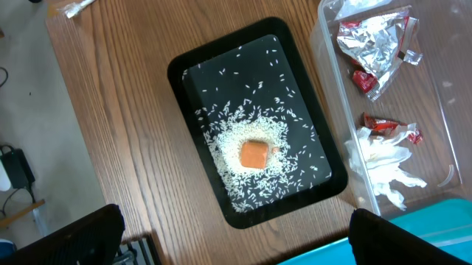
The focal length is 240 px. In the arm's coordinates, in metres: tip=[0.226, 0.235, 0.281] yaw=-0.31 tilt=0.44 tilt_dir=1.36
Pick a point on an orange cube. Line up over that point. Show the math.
Orange cube: at (254, 149)
Where the gripper would land: (243, 153)
Offset right in the picture ≈ 0.016 m
Offset up in the picture ≈ 0.005 m
Picture right, in the arm's axes = (cos(yaw), sin(yaw)) = (cos(-0.31), sin(-0.31)) = (0.952, -0.305)
Picture up, in the arm's axes = (-sin(yaw), cos(yaw)) = (0.305, 0.952)
Move = offset right · picture right + offset up · picture up = 0.016 · (0.952, -0.305) + 0.005 · (0.305, 0.952) = (0.017, 0.000) m
Target = tip + move = (0.226, 0.235) + (0.017, 0.000) = (0.243, 0.235) m
Length of the move = √(0.017² + 0.000²) = 0.017 m
Lined up already (within 0.02 m)? 0.017 < 0.02, so yes
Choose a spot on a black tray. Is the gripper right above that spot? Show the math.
Black tray: at (271, 26)
Where the gripper would land: (243, 153)
Offset right in the picture ≈ 0.040 m
Offset up in the picture ≈ 0.194 m
Picture right, in the arm's axes = (cos(yaw), sin(yaw)) = (cos(-0.31), sin(-0.31)) = (0.952, -0.305)
Picture up, in the arm's axes = (-sin(yaw), cos(yaw)) = (0.305, 0.952)
Move = offset right · picture right + offset up · picture up = 0.040 · (0.952, -0.305) + 0.194 · (0.305, 0.952) = (0.097, 0.172) m
Target = tip + move = (0.226, 0.235) + (0.097, 0.172) = (0.323, 0.407) m
Length of the move = √(0.097² + 0.172²) = 0.197 m
Lined up (within 0.02 m)? 0.197 ≥ 0.02, so no
